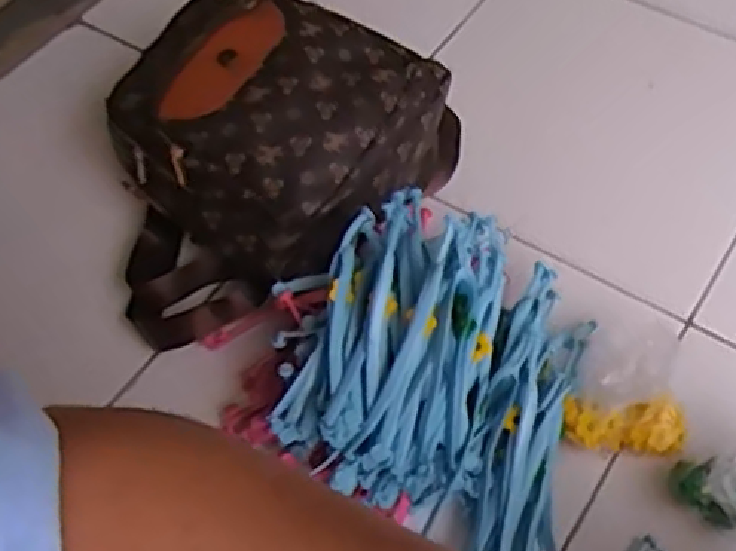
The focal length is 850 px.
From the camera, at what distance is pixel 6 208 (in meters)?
0.872

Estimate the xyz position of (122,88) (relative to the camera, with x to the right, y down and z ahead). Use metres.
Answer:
(-0.228, -0.175, 0.815)

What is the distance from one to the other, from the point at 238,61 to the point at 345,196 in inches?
6.08

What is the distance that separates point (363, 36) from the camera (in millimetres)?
783

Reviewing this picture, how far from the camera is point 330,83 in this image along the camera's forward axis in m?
0.741

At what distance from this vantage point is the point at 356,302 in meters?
0.678

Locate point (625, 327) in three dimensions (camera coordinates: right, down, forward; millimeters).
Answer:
(225, 46, 728)

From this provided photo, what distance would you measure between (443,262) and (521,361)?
4.40 inches

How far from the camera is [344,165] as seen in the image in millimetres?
730

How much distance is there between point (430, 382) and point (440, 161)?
28.2cm

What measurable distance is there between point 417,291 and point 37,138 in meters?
0.469

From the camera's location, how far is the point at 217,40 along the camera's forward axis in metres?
0.774

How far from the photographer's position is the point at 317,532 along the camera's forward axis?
0.228 meters

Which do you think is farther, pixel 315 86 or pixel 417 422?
pixel 315 86

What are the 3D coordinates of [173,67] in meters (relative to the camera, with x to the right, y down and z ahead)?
(-0.175, -0.189, 0.788)

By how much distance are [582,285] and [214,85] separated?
37.3 cm

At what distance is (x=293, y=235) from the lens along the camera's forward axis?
2.401 feet

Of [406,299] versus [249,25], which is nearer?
[406,299]

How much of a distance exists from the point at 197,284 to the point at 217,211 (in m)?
0.083

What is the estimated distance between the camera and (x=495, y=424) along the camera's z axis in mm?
662

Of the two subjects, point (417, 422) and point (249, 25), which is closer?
point (417, 422)
